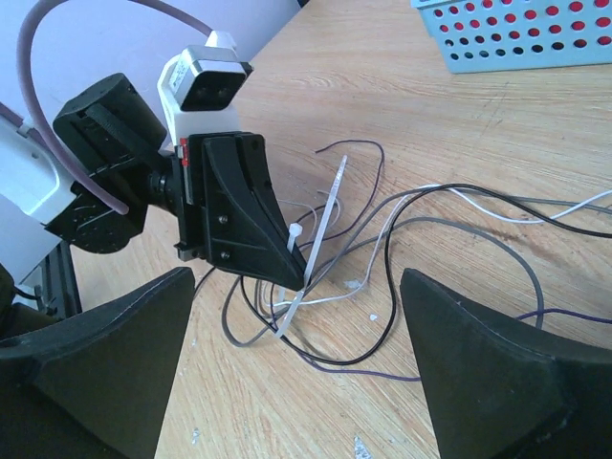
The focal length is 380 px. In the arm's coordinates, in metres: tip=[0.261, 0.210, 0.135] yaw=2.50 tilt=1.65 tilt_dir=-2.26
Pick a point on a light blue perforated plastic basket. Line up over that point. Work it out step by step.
Light blue perforated plastic basket: at (483, 35)
Where the gripper would land: (414, 388)
Error right in the picture ≈ 0.136 m
Error up in the picture ≈ 0.254 m
Picture right, in the arm's axes = (cos(yaw), sin(yaw)) = (cos(2.50), sin(2.50)) = (-0.801, 0.598)
Picture up, in the arm's axes = (-sin(yaw), cos(yaw)) = (-0.598, -0.801)
Move = error right * picture right + error up * picture up = 0.136 * (-0.801, 0.598) + 0.254 * (-0.598, -0.801) = (-0.261, -0.122) m
New position = tip + move = (0.261, 0.210) + (-0.261, -0.122) = (0.000, 0.088) m
Distance to move = sqrt((-0.261)^2 + (-0.122)^2) = 0.288 m
Lined up before the move (within 0.02 m)? 0.288 >= 0.02, so no
